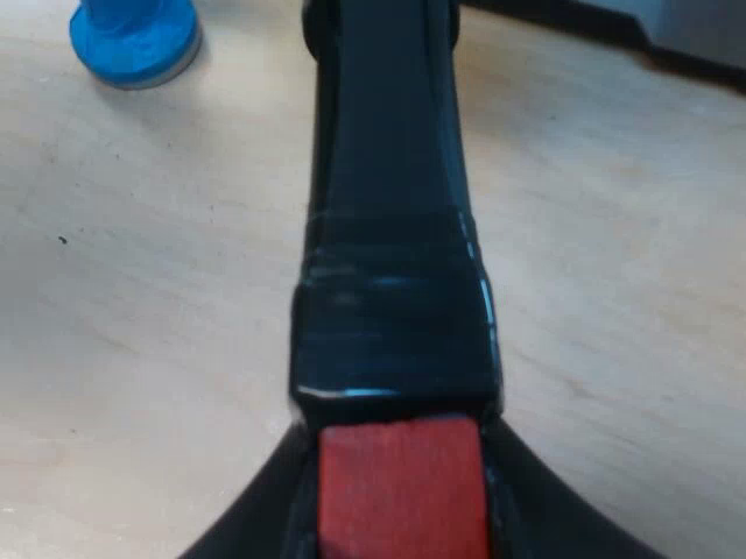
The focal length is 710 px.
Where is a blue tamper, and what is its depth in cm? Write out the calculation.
Pixel: (134, 41)
Opposite edges: (71, 44), (199, 44)
Size in pixels = 199 - 71 = 128 px
Actual size: about 4.9 cm
Distance = focal length * actual size / size in pixels = 710 * 4.9 / 128 = 27.2 cm
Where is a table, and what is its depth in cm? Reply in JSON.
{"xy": [152, 303], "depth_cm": 25.6}
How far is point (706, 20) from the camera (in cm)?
25.0
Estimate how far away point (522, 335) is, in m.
0.24
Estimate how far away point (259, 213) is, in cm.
26.8
